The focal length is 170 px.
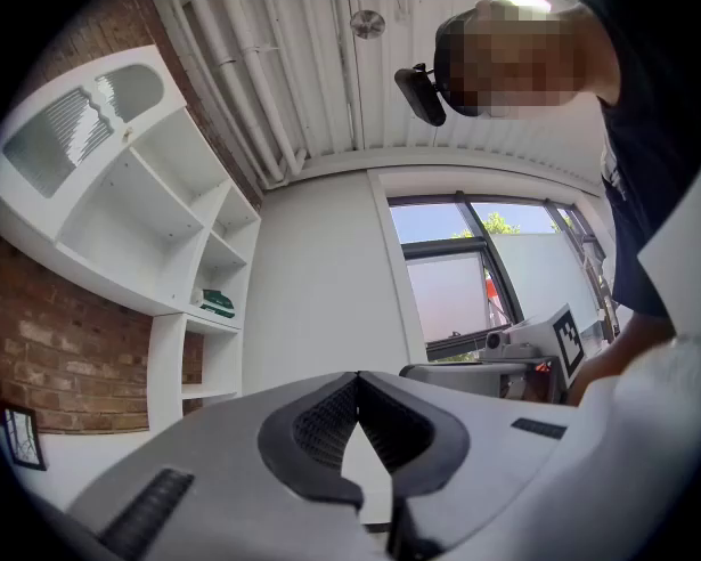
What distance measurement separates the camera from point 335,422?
77 mm

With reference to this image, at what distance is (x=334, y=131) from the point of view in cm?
140.9

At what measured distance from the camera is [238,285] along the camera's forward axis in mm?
773

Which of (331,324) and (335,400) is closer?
(335,400)

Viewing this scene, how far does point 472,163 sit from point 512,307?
1642 millimetres

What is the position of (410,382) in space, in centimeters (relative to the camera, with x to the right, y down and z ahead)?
(3.3, 5.7, 8.4)

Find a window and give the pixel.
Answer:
(471,277)

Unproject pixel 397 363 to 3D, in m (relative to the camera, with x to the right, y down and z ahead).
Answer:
(0.258, 0.461, 0.880)

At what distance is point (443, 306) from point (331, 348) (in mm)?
1059

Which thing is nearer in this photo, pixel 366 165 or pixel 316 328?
pixel 316 328

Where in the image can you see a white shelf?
[140,219]

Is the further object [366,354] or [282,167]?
[282,167]

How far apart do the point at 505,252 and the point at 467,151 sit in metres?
1.290

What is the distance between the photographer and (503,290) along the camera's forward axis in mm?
1235

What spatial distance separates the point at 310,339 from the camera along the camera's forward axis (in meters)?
0.992

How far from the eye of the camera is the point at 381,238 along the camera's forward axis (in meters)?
1.242

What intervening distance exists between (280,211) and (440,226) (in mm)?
1641

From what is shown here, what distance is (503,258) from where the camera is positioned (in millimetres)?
1428

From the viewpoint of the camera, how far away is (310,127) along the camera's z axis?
1.344 meters
